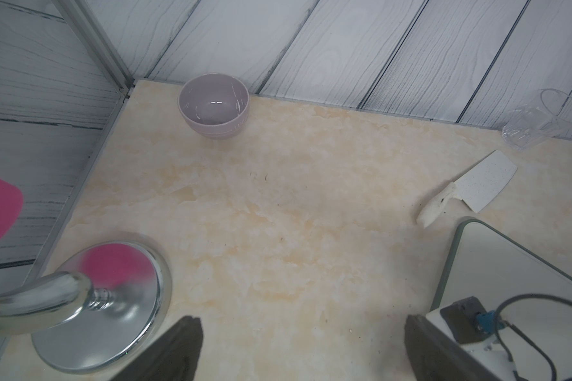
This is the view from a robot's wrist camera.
Find the gripper-frame vertical offset from the pointing axis to the lilac bowl at column 214, row 96. Report lengths in mm. Digits only. Count up as positive. Answer: 54
Which way is the lilac bowl at column 214, row 96 from the fingertips, left or right, and how far? Report lengths in mm. Digits only. Positive means right. Answer: -143
Depth to the lilac bowl at column 214, row 96, please. Report lengths in mm. Digits only. Answer: 401
